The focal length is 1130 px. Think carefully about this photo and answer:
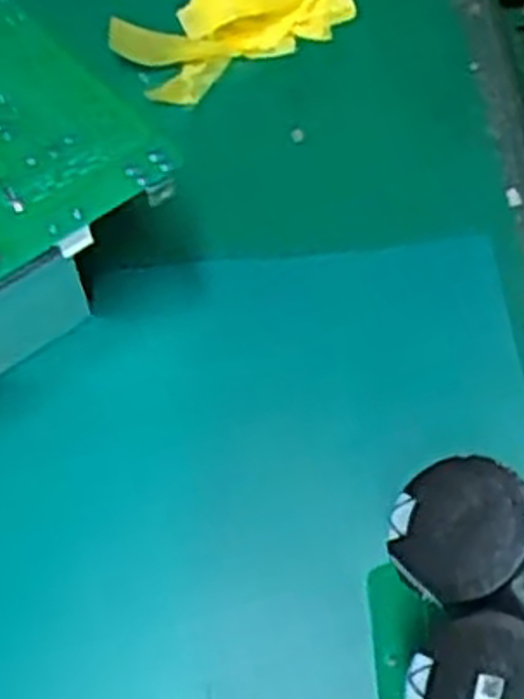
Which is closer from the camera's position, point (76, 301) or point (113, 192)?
point (113, 192)

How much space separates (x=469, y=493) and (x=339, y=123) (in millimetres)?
197

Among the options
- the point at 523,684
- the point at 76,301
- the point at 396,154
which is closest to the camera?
the point at 523,684

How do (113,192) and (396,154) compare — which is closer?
(113,192)

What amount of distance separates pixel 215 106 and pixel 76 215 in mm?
115

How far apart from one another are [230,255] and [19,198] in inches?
3.12

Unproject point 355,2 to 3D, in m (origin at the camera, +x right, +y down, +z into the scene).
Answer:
(0.037, -0.138, 0.441)

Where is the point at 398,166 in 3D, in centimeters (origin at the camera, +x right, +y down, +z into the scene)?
(4.8, -6.5, 39.4)

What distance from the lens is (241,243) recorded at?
0.38 m

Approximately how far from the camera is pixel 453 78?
1.373 feet

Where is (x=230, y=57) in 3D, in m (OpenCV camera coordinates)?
(-0.012, -0.111, 0.425)

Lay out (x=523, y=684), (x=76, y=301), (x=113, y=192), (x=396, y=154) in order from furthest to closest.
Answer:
(x=396, y=154), (x=76, y=301), (x=113, y=192), (x=523, y=684)

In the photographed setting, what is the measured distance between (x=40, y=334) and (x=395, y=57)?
17.5cm

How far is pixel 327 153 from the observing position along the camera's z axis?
0.40 meters

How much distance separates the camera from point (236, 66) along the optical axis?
1.395ft

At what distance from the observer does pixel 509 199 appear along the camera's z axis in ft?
1.26

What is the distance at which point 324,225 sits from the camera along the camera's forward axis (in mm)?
381

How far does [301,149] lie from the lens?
0.40m

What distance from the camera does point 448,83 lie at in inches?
16.38

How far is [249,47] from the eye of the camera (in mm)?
428

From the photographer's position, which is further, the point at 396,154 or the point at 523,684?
the point at 396,154

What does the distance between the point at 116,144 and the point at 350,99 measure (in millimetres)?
117
